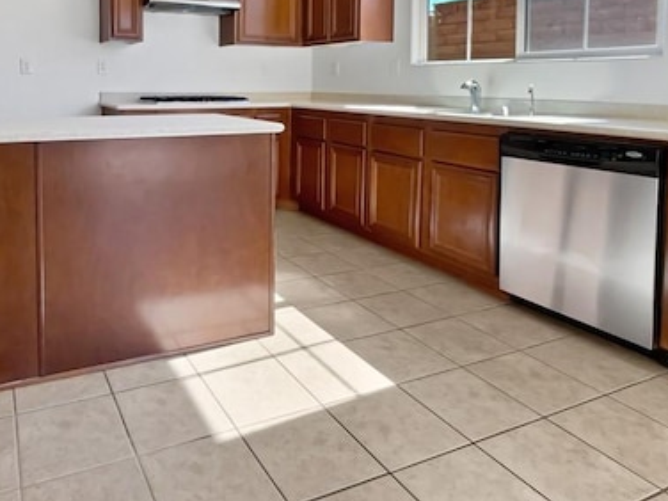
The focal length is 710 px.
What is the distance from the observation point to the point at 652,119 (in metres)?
3.15

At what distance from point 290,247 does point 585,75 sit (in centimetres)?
202

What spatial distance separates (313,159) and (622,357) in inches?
121

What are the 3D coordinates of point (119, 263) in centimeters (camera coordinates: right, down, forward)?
(-78, 5, 255)

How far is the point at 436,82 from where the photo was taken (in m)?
4.75

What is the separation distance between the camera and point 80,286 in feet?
8.16

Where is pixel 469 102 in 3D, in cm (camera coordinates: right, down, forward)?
(85, -92, 440)

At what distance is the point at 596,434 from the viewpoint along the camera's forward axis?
215 cm

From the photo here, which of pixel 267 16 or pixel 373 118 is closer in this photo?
pixel 373 118

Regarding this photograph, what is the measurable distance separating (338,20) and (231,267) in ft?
10.4

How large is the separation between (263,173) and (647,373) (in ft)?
5.35

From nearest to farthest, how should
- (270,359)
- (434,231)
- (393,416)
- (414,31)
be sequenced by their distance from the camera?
(393,416), (270,359), (434,231), (414,31)

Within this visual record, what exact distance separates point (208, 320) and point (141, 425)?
675mm

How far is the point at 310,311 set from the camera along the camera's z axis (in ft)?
10.8

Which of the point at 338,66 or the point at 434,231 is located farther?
the point at 338,66

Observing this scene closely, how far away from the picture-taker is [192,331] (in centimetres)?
275

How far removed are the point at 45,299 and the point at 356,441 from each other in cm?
118

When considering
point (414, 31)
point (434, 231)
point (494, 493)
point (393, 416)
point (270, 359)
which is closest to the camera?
point (494, 493)

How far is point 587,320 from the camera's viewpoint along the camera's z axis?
9.60 feet

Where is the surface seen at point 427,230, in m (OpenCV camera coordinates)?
(0.53, -0.12, 3.99)

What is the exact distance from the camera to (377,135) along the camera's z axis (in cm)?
440

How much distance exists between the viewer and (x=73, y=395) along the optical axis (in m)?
2.38

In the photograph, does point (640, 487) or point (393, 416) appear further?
point (393, 416)
